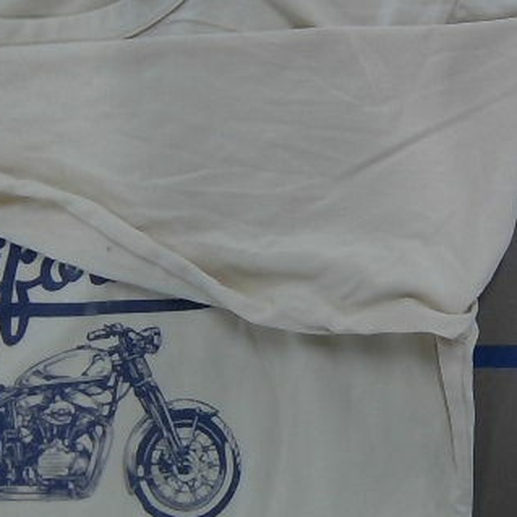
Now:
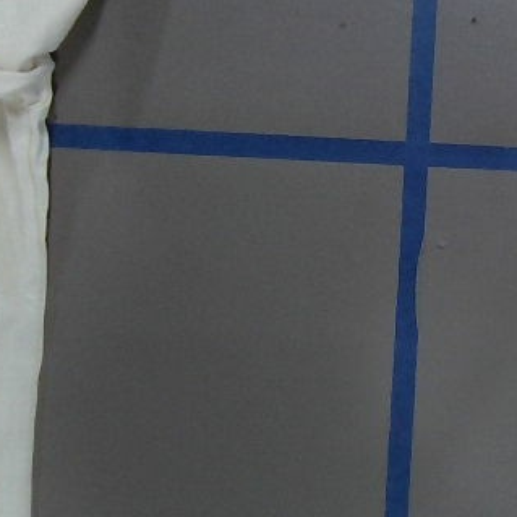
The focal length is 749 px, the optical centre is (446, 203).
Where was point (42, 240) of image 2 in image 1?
[471, 456]
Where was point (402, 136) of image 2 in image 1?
out of view
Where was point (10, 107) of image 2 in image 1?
[446, 340]
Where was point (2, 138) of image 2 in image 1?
[430, 364]
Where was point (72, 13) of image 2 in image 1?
[501, 254]
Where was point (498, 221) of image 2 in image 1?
out of view
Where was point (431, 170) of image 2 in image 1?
out of view
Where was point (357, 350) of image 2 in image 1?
out of view
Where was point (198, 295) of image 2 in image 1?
out of view
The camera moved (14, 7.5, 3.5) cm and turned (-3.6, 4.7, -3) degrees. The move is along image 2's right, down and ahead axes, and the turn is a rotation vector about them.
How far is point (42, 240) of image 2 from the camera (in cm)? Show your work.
In image 1: (471, 456)
Lens distortion: small
Corrected for the turn = (471, 456) rotated by (3.6, -4.7, 3) degrees = (398, 404)
Disparity in x = 398 − 42 = 356 px
Pixels from centre = 398 − 446 = -48 px
Depth = (focal length × move right − pixels from centre × move ahead) / disparity = (749 × 14 − (-48) × 3.5) / 356 = (10486 − (-168)) / 356 = 10654 / 356 = 29.9 cm
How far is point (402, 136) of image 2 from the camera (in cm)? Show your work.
In image 1: out of view, so can't triangulate
Depth ≈ 31.2 cm
